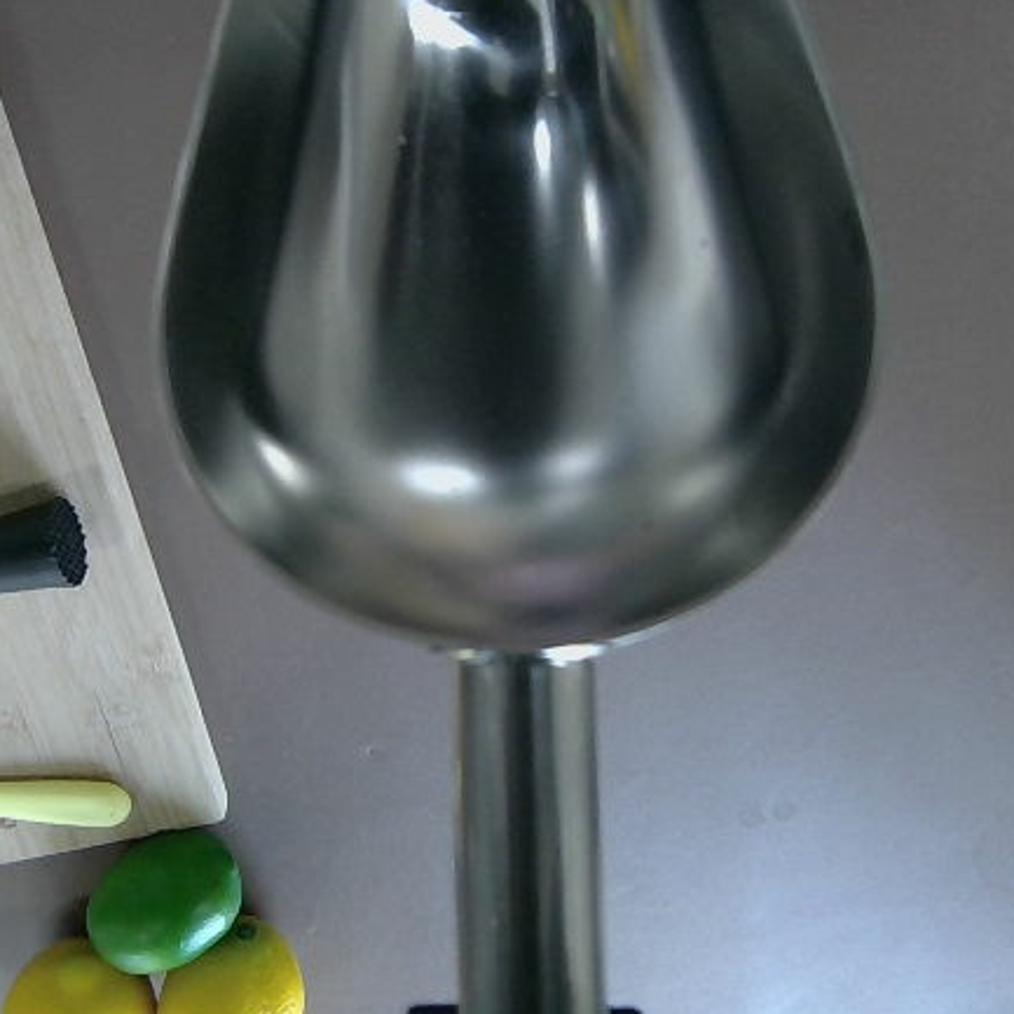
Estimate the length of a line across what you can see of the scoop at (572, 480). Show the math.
Real span ≈ 8.1 cm
Edge pixels: (200, 480), (832, 480)
Apparent span = 832 − 200 = 632 px
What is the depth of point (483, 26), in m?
0.126
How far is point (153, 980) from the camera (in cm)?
48.0
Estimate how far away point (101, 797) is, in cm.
43.9
